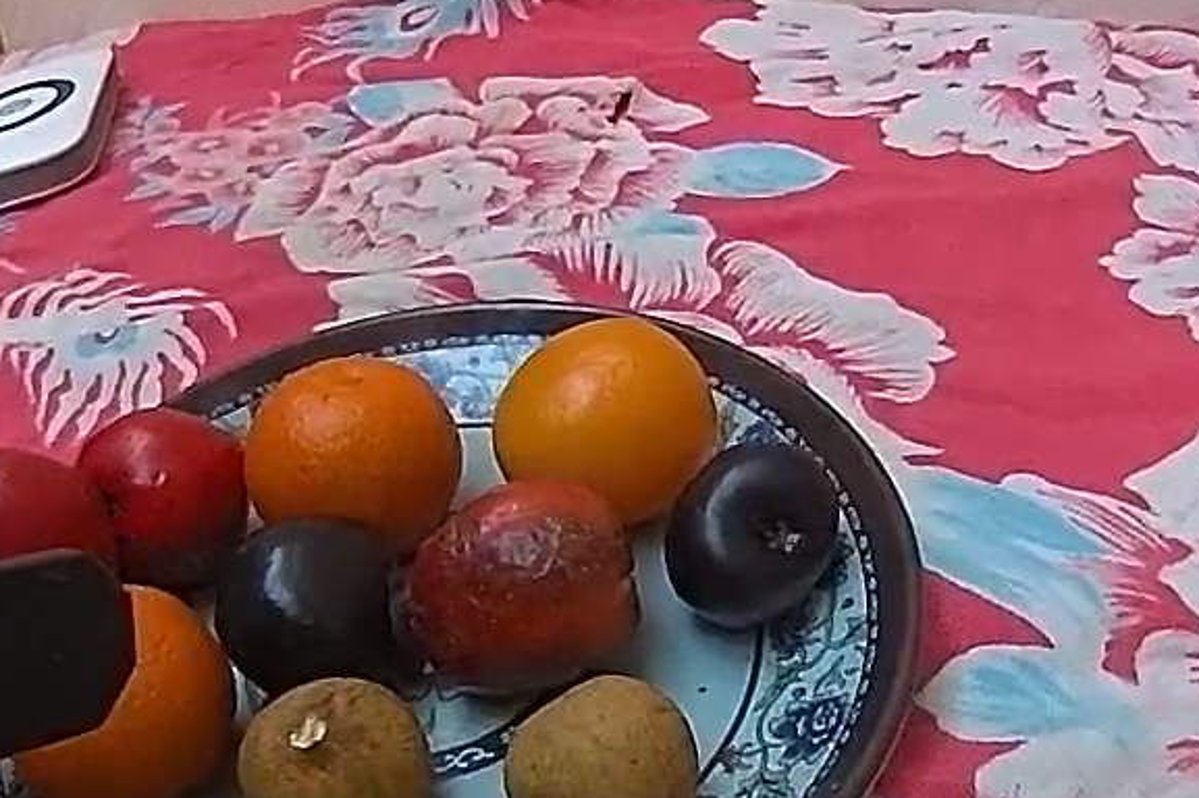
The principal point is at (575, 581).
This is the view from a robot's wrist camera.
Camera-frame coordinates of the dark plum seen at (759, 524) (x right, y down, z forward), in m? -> (0.025, -0.009, 0.179)
